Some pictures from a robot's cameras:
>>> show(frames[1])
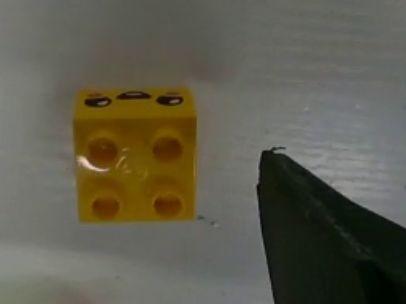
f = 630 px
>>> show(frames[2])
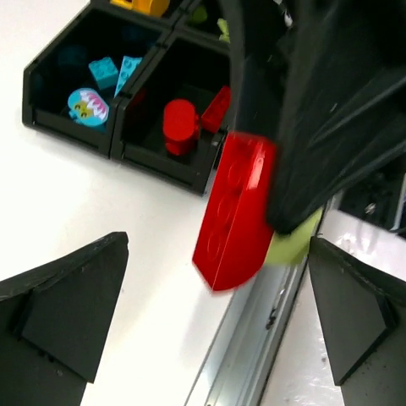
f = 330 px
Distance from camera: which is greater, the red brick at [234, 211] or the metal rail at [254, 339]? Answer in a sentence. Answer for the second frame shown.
The metal rail is further.
